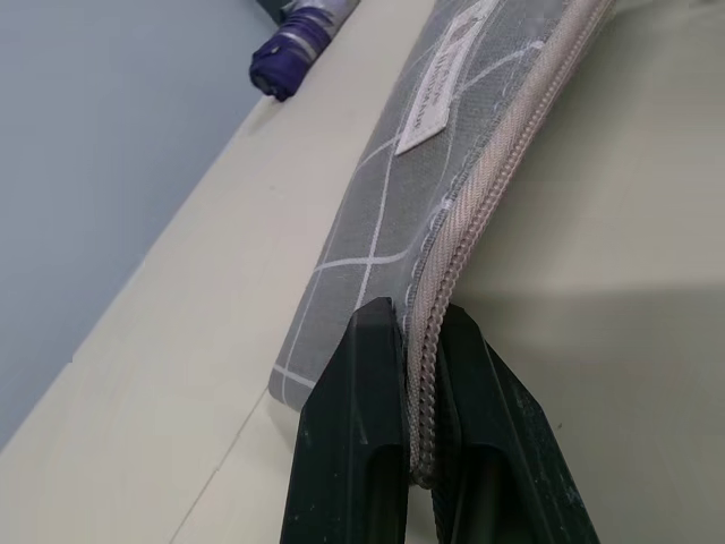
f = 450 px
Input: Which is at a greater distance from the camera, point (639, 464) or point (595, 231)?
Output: Point (595, 231).
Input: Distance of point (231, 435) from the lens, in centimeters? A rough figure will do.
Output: About 19 centimetres.
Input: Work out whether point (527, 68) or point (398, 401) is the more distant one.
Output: Point (527, 68).
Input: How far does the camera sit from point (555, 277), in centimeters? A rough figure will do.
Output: About 11 centimetres.
